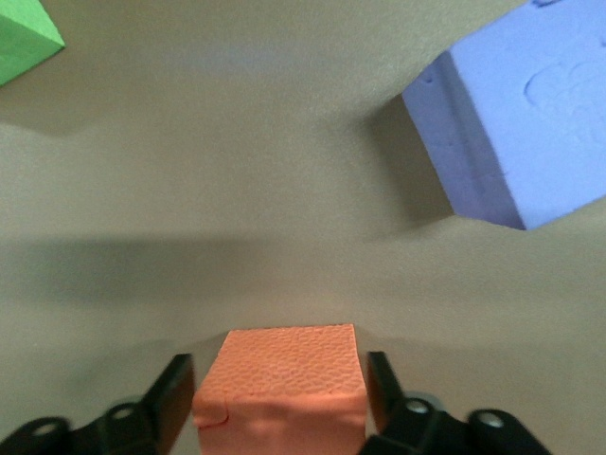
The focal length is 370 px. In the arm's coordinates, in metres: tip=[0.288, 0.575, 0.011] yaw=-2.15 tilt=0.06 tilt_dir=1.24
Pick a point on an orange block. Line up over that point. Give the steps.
Orange block: at (285, 383)
Going straight down, the gripper lands at: (281, 362)
Error right in the picture: about 0.006 m
Error up in the picture: about 0.011 m (measured parallel to the ground, though from here the point appears below the landing spot)
Picture right, in the arm's axes = (cos(yaw), sin(yaw)) = (cos(-2.15), sin(-2.15)) = (-0.547, -0.837)
Picture up, in the arm's axes = (-sin(yaw), cos(yaw)) = (0.837, -0.547)
Move = error right * picture right + error up * picture up = 0.006 * (-0.547, -0.837) + 0.011 * (0.837, -0.547) = (0.006, -0.011) m
New position = tip + move = (0.288, 0.575) + (0.006, -0.011) = (0.294, 0.564) m
Length of the move = sqrt(0.006^2 + (-0.011)^2) = 0.013 m
Lined up before moving (within 0.02 m)? 0.013 < 0.02, so yes
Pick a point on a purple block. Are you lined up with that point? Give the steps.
Purple block: at (521, 134)
Going straight down, the gripper lands at: (281, 362)
Error right in the picture: about 0.076 m
Error up in the picture: about 0.093 m
Picture right, in the arm's axes = (cos(yaw), sin(yaw)) = (cos(-2.15), sin(-2.15)) = (-0.547, -0.837)
Picture up, in the arm's axes = (-sin(yaw), cos(yaw)) = (0.837, -0.547)
Move = error right * picture right + error up * picture up = 0.076 * (-0.547, -0.837) + 0.093 * (0.837, -0.547) = (0.036, -0.114) m
New position = tip + move = (0.288, 0.575) + (0.036, -0.114) = (0.324, 0.461) m
Length of the move = sqrt(0.036^2 + (-0.114)^2) = 0.120 m
Lined up (within 0.02 m)? 0.120 >= 0.02, so no
